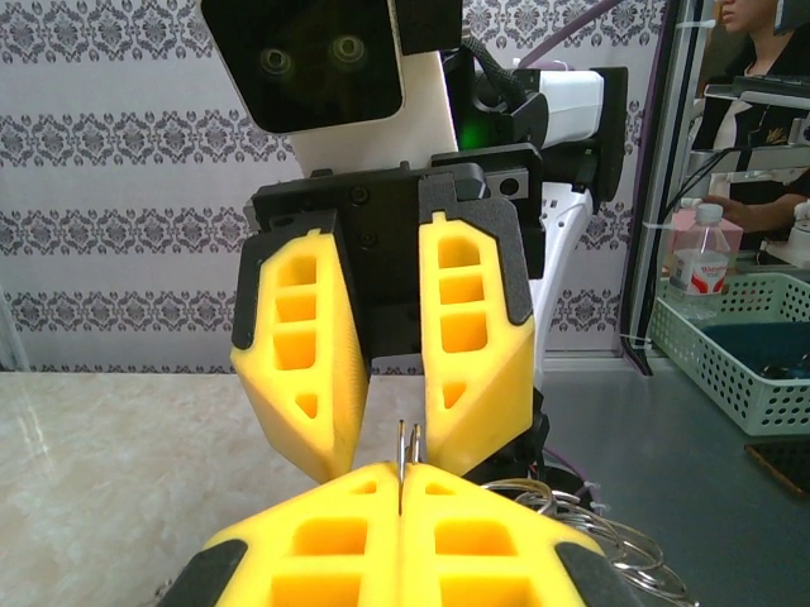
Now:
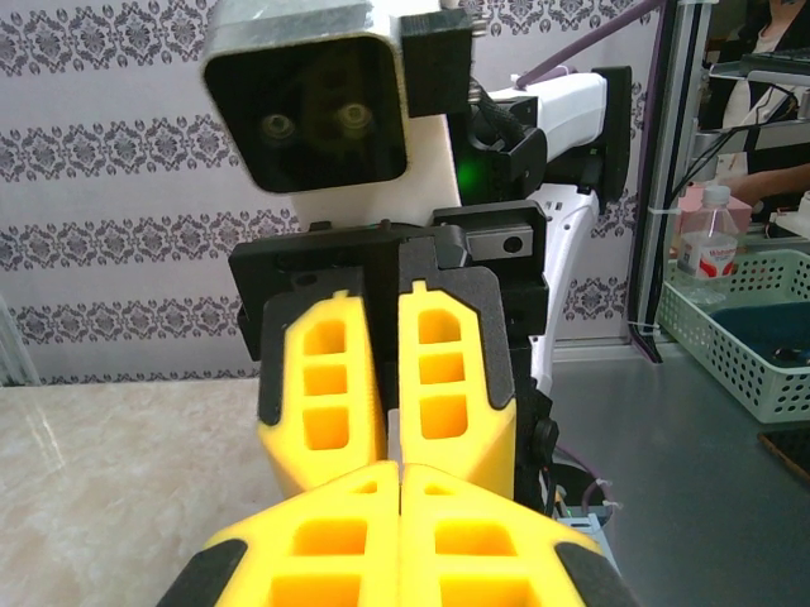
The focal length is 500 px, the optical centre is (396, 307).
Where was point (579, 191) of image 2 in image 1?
[573, 190]
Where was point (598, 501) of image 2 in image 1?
[585, 503]
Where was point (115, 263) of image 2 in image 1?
[115, 253]
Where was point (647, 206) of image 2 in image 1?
[642, 220]
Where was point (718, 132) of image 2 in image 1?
[711, 151]
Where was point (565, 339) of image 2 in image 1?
[557, 350]
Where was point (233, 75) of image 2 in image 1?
moved
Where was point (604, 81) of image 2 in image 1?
moved
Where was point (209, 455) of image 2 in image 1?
[197, 445]
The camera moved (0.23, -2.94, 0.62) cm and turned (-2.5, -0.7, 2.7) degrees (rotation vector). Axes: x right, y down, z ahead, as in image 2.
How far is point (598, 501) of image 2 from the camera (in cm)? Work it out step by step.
Same point in image 1: (585, 503)
Lens distortion: small
Corrected for the turn = (585, 503) rotated by (2.5, 0.7, -2.7) degrees = (597, 470)
Disparity in y = 470 − 501 = -31 px
Pixels from centre = 470 − 307 = 163 px
Depth = (focal length × move down − pixels from centre × move ahead) / disparity = (500 × (-2.94) − 163 × 0.62) / (-31) = (-1470 − 101.06) / (-31) = -1571.06 / (-31) = 50.7 cm
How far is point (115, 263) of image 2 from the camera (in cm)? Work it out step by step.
Same point in image 1: (115, 253)
Lens distortion: small
Corrected for the turn = (115, 253) rotated by (2.5, 0.7, -2.7) degrees = (119, 244)
Disparity in y = 244 − 263 = -19 px
Pixels from centre = 244 − 307 = -63 px
Depth = (focal length × move down − pixels from centre × move ahead) / disparity = (500 × (-2.94) − (-63) × 0.62) / (-19) = (-1470 − (-39.06)) / (-19) = -1430.94 / (-19) = 75.3 cm
